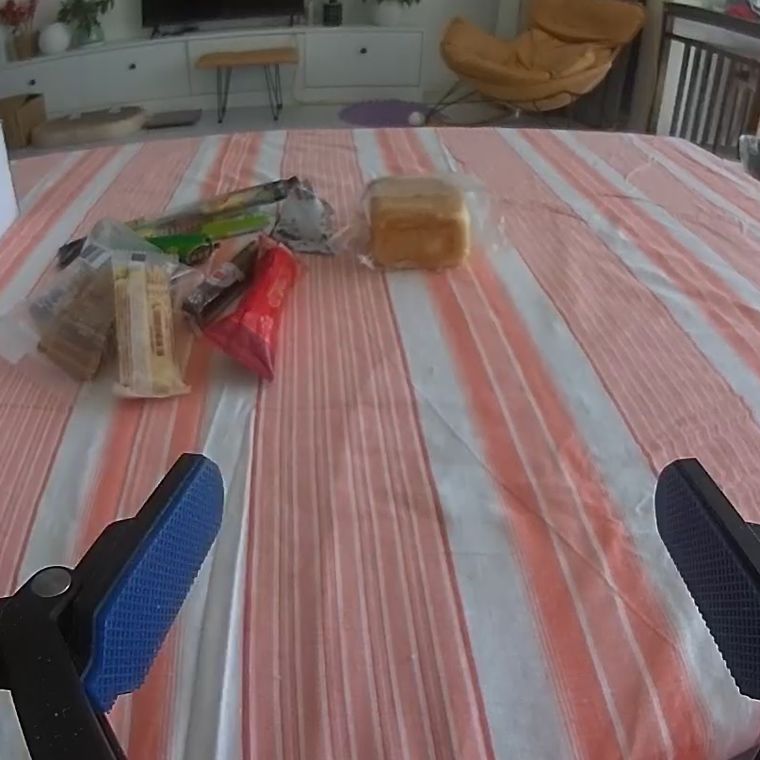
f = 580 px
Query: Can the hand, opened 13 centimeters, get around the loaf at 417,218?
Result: Yes.
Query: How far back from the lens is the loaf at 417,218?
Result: 16 inches.
